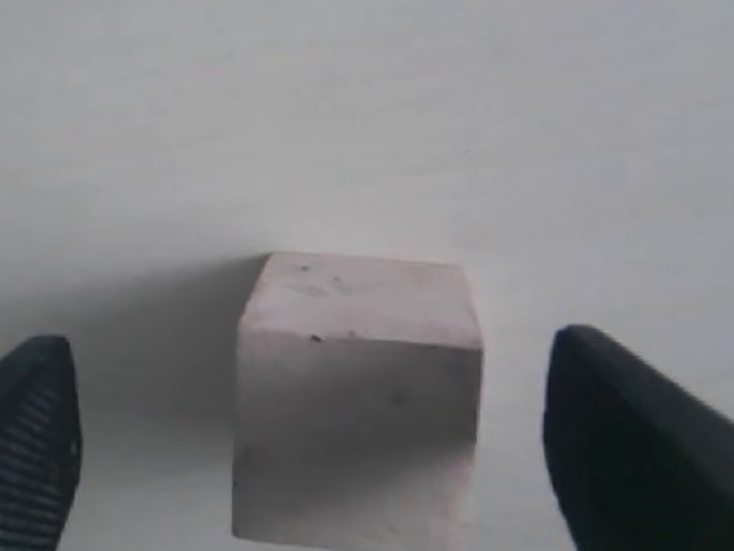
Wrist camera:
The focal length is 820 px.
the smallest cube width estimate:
0.040 m
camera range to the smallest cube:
0.135 m
